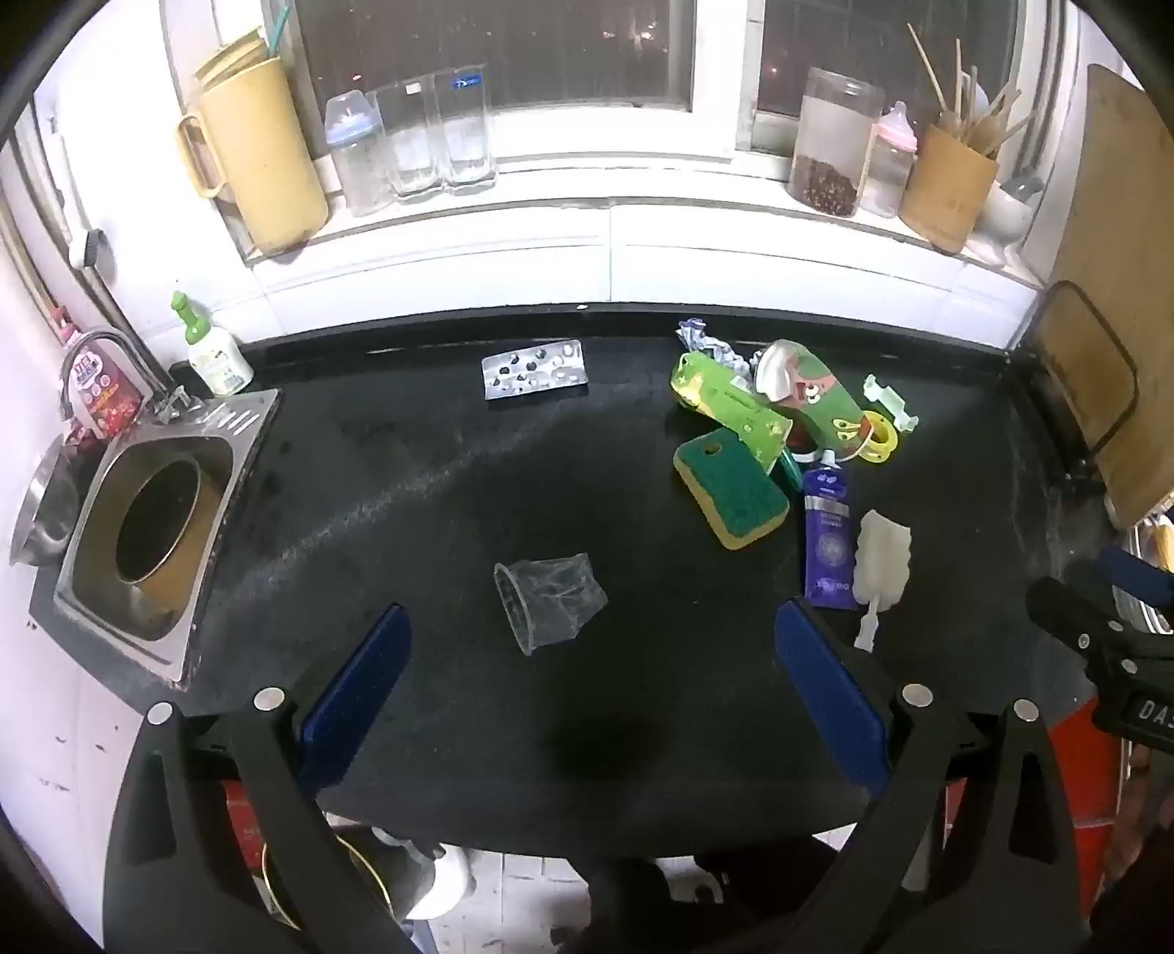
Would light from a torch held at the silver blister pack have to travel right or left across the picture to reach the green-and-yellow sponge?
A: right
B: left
A
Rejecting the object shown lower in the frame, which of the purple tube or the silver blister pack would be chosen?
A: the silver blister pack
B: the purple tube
A
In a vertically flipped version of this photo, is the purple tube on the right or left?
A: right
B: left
A
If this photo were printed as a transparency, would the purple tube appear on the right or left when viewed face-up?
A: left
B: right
B
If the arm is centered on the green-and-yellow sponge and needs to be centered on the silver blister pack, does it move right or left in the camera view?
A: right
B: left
B
